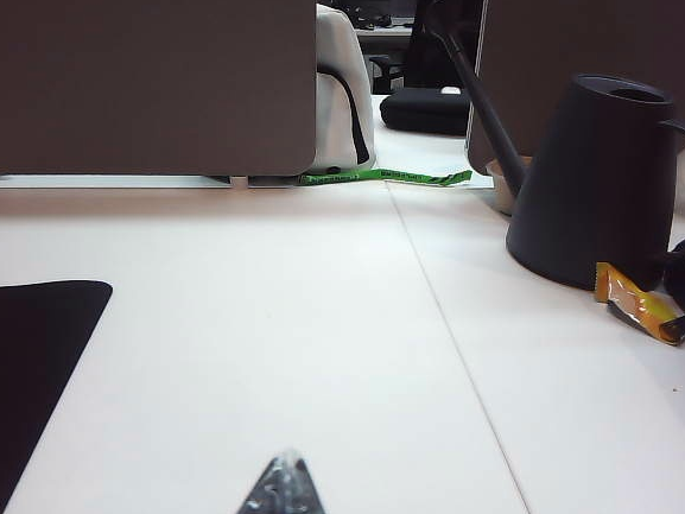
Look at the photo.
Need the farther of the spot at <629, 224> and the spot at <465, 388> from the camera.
The spot at <629, 224>, I'd say.
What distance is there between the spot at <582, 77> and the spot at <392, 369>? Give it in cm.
32.3 centimetres or so.
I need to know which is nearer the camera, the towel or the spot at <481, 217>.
I can't spot any towel.
